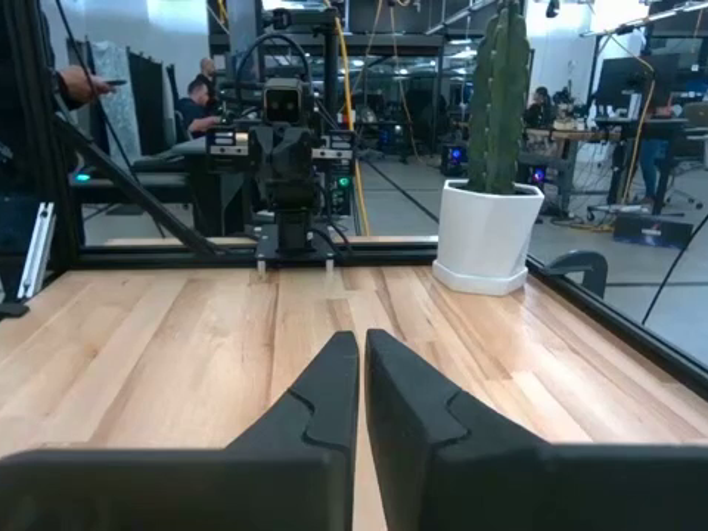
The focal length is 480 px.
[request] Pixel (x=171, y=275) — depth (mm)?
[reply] 715 millimeters
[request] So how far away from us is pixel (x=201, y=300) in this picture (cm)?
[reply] 63.0 centimeters
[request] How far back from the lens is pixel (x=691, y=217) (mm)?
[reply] 4592 millimeters
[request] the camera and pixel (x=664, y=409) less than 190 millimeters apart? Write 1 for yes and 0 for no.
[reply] 0
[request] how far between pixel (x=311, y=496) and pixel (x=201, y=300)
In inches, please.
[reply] 24.8 inches
